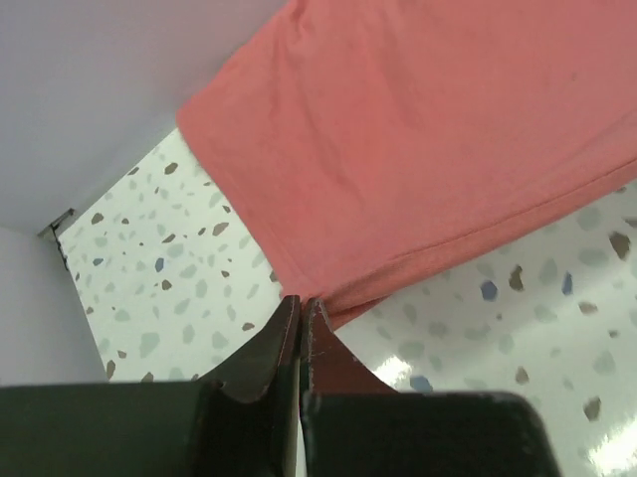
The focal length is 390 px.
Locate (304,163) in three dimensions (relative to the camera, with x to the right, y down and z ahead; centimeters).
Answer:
(-2.0, -7.5, 37.1)

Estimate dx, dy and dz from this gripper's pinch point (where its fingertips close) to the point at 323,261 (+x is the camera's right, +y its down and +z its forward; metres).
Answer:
(0.007, -0.007, 0.179)

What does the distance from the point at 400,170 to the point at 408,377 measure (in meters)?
0.165

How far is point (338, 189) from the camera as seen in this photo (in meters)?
0.347

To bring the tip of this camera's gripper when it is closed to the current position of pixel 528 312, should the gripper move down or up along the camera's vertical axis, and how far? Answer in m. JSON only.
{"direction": "down", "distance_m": 0.028}

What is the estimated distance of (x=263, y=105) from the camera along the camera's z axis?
410 millimetres

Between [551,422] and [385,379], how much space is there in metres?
0.115

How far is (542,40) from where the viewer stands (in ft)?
1.008

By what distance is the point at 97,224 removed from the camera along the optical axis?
471 millimetres

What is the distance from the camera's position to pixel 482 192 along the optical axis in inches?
11.13

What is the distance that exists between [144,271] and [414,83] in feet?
1.098

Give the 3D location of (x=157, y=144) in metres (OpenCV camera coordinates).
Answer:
(-0.207, -0.121, 0.478)

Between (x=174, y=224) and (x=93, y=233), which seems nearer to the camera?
(x=174, y=224)

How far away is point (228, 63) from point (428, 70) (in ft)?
0.811

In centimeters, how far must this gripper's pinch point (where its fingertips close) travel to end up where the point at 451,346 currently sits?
18.7

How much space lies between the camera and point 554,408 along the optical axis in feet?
0.850

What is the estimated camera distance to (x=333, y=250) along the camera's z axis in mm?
327

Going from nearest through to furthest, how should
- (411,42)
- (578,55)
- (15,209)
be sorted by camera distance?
(578,55)
(411,42)
(15,209)

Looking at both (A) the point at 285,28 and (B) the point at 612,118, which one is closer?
(B) the point at 612,118

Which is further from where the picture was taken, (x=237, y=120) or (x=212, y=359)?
(x=237, y=120)

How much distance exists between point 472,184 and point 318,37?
9.08 inches

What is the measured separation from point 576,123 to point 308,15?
0.288 meters

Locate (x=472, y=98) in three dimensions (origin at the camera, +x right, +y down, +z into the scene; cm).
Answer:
(12.0, -11.7, 31.4)

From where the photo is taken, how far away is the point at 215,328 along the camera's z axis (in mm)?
369

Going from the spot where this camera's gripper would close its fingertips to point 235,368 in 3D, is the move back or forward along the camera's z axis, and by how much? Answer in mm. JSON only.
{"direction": "back", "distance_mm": 67}

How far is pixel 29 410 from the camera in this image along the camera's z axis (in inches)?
1.27

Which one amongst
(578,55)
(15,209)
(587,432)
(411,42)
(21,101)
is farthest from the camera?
(15,209)
